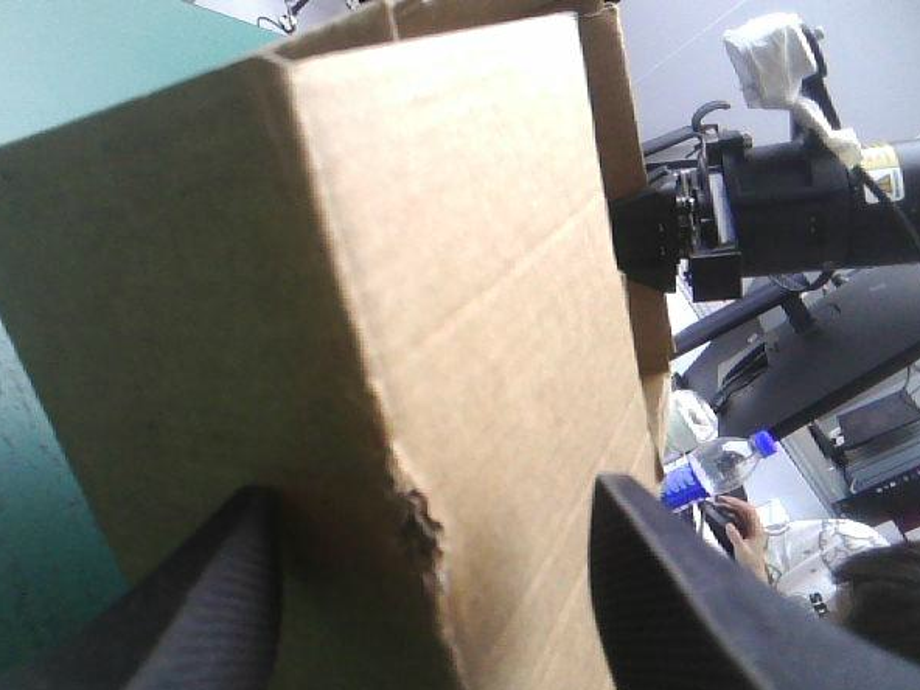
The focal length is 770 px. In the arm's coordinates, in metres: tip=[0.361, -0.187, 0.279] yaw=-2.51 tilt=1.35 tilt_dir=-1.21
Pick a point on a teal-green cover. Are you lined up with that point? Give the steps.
Teal-green cover: pixel (14, 390)
Where the gripper would land if lowered vertically: (436, 536)
Gap right in the image ≈ -0.014 m
Gap up in the image ≈ 0.181 m
Image right, in the arm's axes = (cos(yaw), sin(yaw)) = (cos(-2.51), sin(-2.51)) = (-0.807, -0.590)
Image up, in the arm's axes = (-sin(yaw), cos(yaw)) = (0.590, -0.807)
Move = gap right × image right + gap up × image up = -0.014 × (-0.807, -0.590) + 0.181 × (0.590, -0.807) = (0.118, -0.138) m
New position = tip + move = (0.361, -0.187) + (0.118, -0.138) = (0.479, -0.325) m
Length of the move = √(0.118² + (-0.138)²) = 0.182 m
Lined up (within 0.02 m)? 0.182 ≥ 0.02, so no
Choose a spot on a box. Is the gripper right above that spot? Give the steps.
Box: pixel (401, 280)
Where the gripper would land if lowered vertically: (436, 536)
Gap right in the image ≈ -0.031 m
Gap up in the image ≈ 0.017 m
Image right, in the arm's axes = (cos(yaw), sin(yaw)) = (cos(-2.51), sin(-2.51)) = (-0.807, -0.590)
Image up, in the arm's axes = (-sin(yaw), cos(yaw)) = (0.590, -0.807)
Move = gap right × image right + gap up × image up = -0.031 × (-0.807, -0.590) + 0.017 × (0.590, -0.807) = (0.035, 0.005) m
New position = tip + move = (0.361, -0.187) + (0.035, 0.005) = (0.396, -0.182) m
Length of the move = √(0.035² + 0.005²) = 0.035 m
Lined up (within 0.02 m)? 0.035 ≥ 0.02, so no
